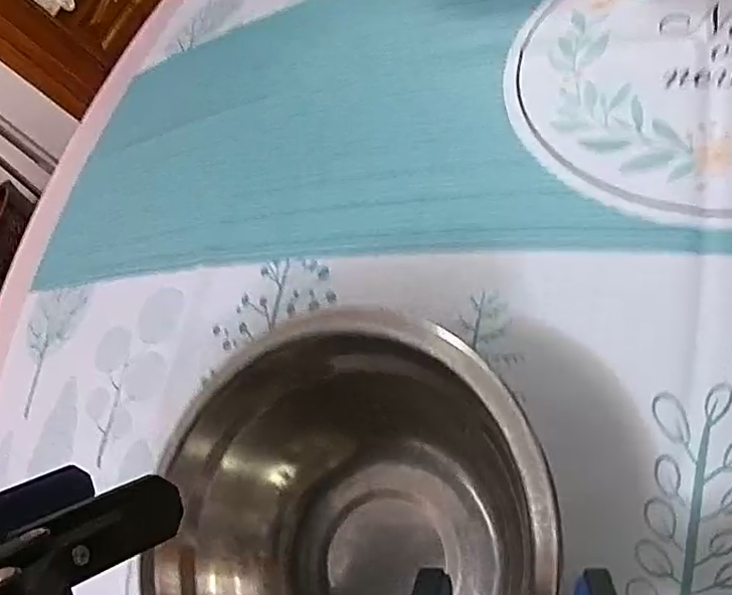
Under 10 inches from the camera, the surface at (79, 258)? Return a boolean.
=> False
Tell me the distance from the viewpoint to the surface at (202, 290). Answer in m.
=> ~0.320 meters.
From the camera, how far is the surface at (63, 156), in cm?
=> ~55.8 centimeters.
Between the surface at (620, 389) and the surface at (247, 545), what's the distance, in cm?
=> ~14.0 centimeters.
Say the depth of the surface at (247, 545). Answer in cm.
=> ~20.4 centimeters.
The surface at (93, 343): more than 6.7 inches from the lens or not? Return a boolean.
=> True
